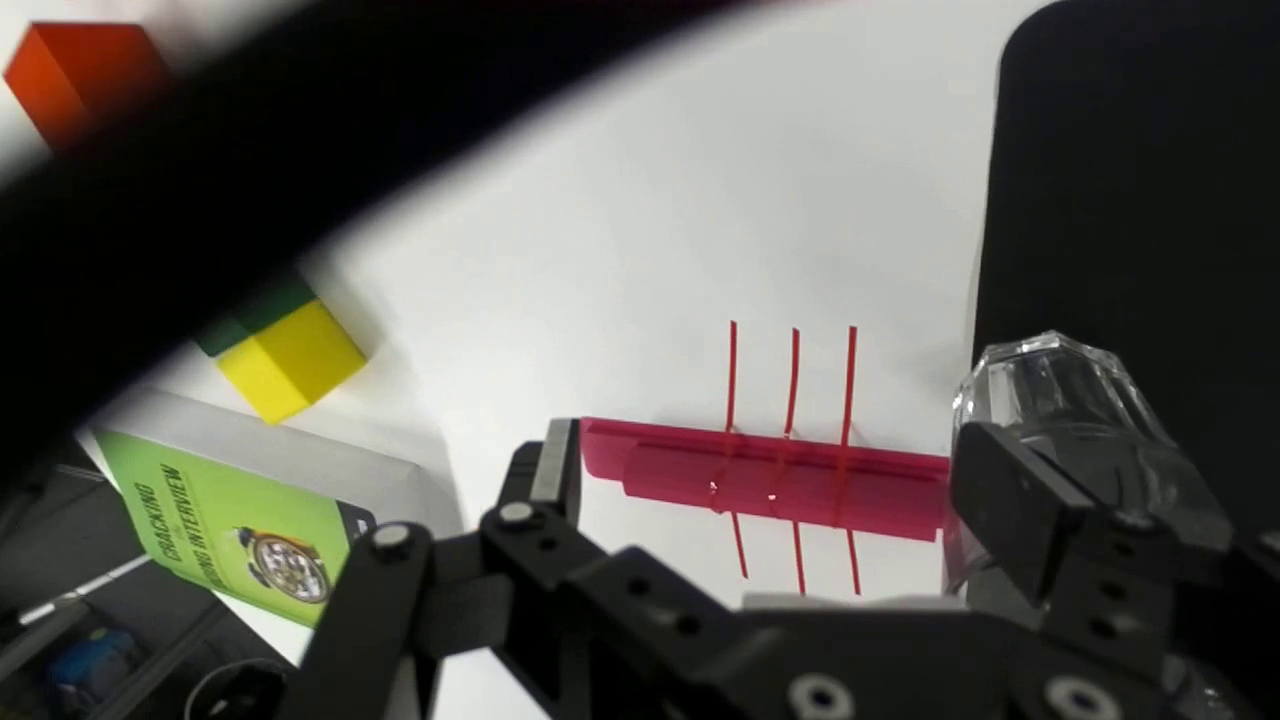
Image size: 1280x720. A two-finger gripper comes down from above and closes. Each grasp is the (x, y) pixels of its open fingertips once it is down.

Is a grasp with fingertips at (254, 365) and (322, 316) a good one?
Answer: Yes

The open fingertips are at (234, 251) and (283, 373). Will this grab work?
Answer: No

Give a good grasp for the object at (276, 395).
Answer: [[228, 281], [322, 404]]

